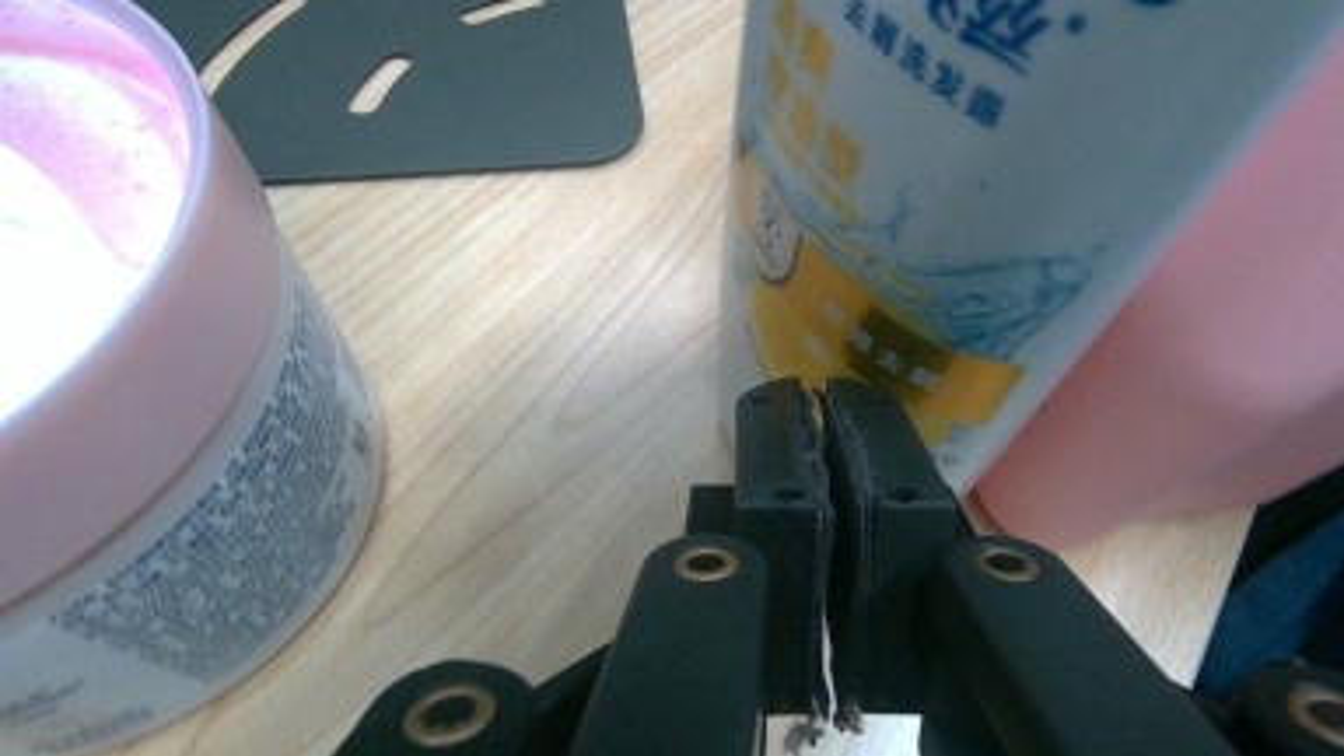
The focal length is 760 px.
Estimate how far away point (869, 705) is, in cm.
8.2
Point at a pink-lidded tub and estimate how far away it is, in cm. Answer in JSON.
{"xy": [194, 425], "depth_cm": 8.9}
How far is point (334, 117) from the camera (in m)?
0.189
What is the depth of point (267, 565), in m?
0.111
